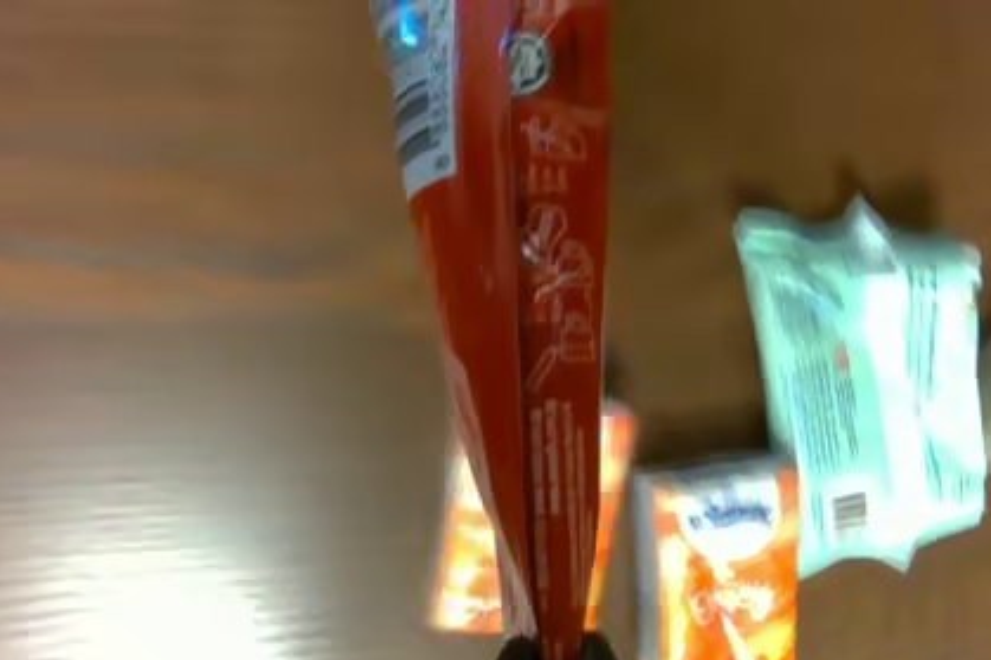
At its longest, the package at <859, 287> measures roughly 12.7 cm.
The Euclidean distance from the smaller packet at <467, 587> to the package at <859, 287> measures 15.4 cm.
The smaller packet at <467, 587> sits 23.9 cm from the camera.
